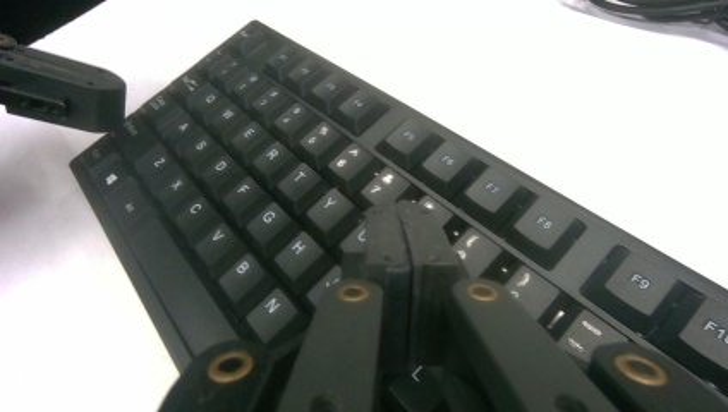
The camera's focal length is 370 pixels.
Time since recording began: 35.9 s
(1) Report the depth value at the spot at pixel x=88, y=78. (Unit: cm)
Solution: 15.7 cm.
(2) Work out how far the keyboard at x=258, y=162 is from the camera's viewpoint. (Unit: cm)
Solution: 15.5 cm.
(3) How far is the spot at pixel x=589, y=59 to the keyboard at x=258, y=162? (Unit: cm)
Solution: 15.3 cm.
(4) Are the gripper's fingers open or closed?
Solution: The gripper is closed, with its fingertips pressed together.
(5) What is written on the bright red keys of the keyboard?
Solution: The keyboard's keys are black, not bright red.
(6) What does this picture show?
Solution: A dark gripper is held over a black computer keyboard on a white surface, with some black cable in the top right corner.
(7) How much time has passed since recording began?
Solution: 35.9 seconds
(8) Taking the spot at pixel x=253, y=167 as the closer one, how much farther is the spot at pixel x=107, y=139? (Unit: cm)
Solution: 3.5 cm.
